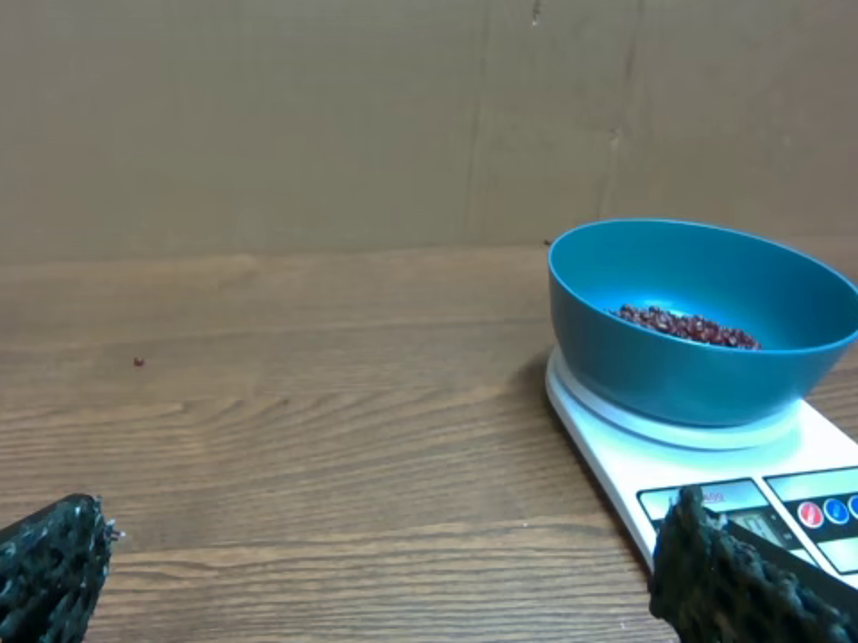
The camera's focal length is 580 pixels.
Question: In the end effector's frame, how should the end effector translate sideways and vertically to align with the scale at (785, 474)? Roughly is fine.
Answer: right by 21 cm, down by 14 cm

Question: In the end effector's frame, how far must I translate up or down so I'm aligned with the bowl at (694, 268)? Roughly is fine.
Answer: down by 7 cm

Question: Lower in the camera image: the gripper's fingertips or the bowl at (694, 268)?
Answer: the gripper's fingertips

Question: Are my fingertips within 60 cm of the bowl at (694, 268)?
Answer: yes

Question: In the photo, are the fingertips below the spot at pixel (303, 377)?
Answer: yes

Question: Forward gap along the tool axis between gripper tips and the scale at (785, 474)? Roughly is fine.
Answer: around 17 cm

